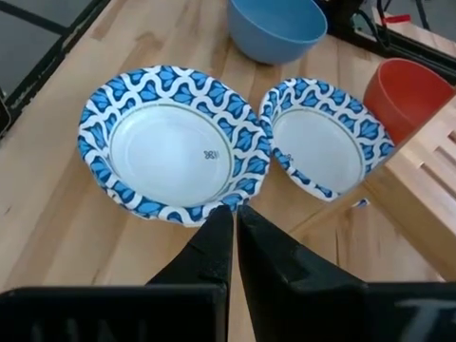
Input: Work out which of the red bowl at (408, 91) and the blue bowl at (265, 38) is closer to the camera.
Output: blue bowl
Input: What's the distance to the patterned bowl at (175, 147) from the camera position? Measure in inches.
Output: 13
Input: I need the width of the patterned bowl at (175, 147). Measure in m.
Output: 0.18
